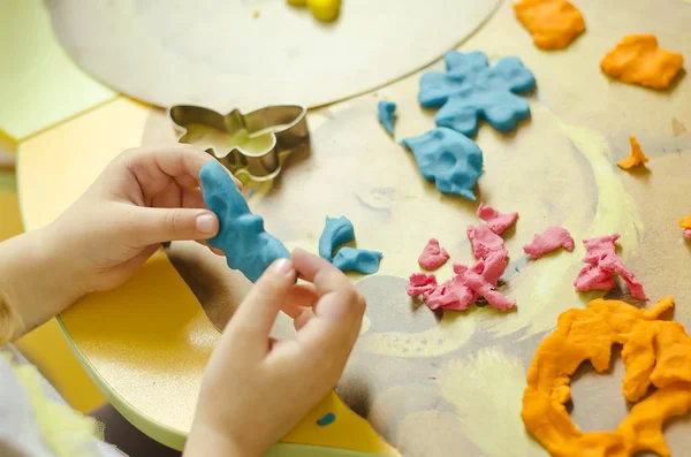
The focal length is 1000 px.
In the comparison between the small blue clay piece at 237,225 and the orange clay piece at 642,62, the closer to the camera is the small blue clay piece.
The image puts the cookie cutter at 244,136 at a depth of 22 in.
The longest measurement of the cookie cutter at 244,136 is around 3 in.
